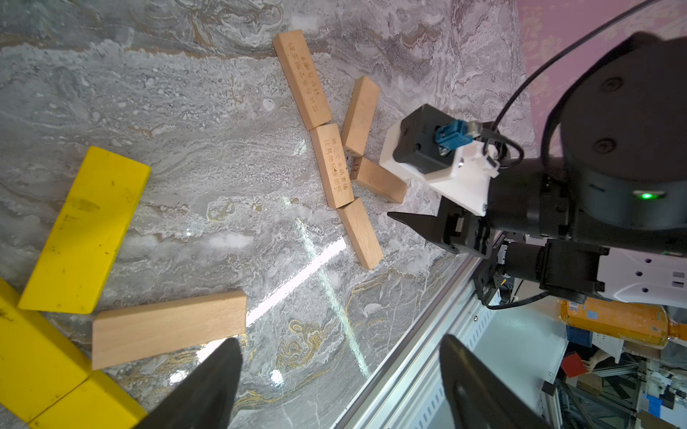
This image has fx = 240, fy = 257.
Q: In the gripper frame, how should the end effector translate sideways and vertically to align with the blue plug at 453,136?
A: It's 6 cm right and 6 cm up.
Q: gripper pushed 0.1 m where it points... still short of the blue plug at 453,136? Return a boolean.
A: false
